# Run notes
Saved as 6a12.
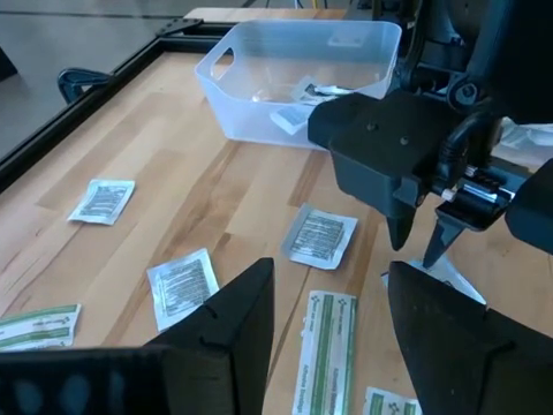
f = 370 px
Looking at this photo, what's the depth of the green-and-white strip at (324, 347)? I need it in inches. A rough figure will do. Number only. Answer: 10
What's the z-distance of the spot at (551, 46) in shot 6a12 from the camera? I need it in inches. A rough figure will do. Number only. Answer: 4
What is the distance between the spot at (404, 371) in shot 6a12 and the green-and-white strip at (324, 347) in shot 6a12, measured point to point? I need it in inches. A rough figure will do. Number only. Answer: 2
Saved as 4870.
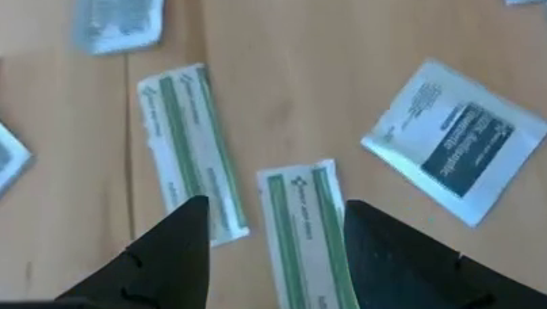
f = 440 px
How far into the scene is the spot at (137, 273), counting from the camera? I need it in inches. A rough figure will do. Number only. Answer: 3
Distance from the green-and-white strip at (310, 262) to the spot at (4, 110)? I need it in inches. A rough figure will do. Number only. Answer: 7
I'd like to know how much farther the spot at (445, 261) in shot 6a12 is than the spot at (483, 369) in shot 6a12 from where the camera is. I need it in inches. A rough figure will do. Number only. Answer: 9
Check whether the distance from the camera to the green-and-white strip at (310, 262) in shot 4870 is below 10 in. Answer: yes
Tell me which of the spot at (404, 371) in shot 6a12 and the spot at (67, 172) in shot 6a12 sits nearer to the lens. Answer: spot at (404, 371) in shot 6a12
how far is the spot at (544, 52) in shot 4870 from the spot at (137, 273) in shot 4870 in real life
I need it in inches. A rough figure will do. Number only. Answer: 8
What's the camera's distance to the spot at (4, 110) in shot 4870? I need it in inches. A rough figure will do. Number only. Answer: 9
